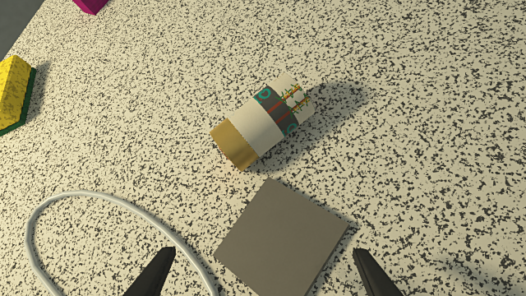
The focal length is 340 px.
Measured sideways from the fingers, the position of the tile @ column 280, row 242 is 9 mm to the right.
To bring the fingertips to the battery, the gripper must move 1 mm to the left, 42 mm up and 69 mm forward.
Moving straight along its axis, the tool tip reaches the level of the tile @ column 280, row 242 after 35 mm.
